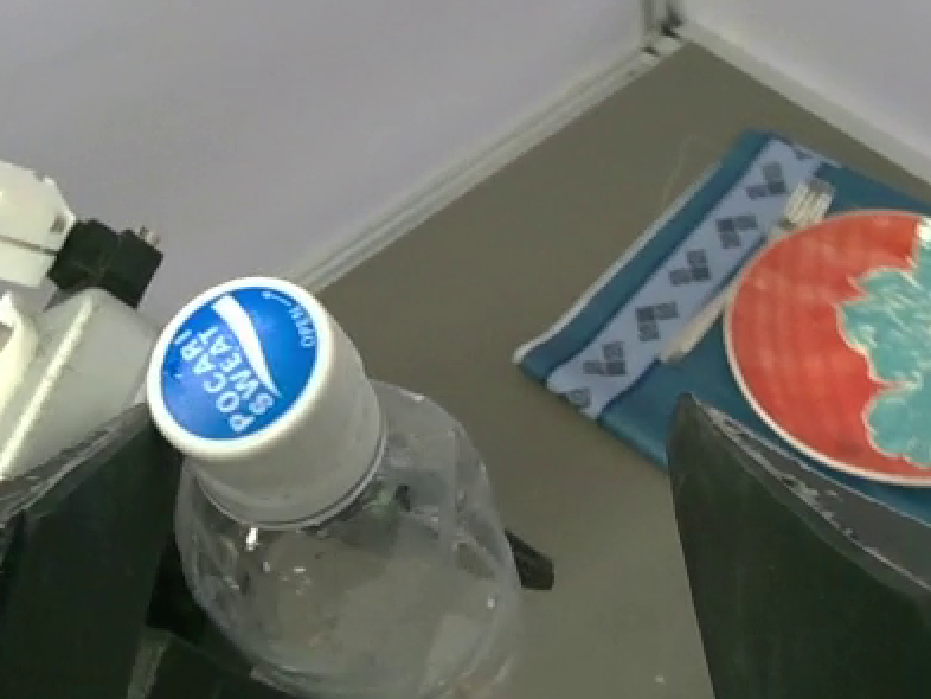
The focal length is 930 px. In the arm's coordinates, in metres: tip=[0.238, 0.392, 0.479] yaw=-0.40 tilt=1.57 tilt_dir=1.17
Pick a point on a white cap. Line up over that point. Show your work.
White cap: pixel (261, 392)
Going straight down, the gripper lands at: (446, 482)
Error right in the picture ≈ -0.018 m
Error up in the picture ≈ -0.009 m (measured parallel to the ground, though from here the point appears above the landing spot)
Picture right, in the arm's axes = (cos(yaw), sin(yaw)) = (cos(-0.40), sin(-0.40)) = (0.921, -0.389)
Picture up, in the arm's axes = (-sin(yaw), cos(yaw)) = (0.389, 0.921)
Move = error right × picture right + error up × picture up = -0.018 × (0.921, -0.389) + (-0.009) × (0.389, 0.921) = (-0.020, -0.001) m
New position = tip + move = (0.238, 0.392) + (-0.020, -0.001) = (0.218, 0.391) m
Distance to move = √((-0.020)² + (-0.001)²) = 0.02002 m
Lined up already (within 0.02 m)? 0.02002 ≥ 0.02, so no
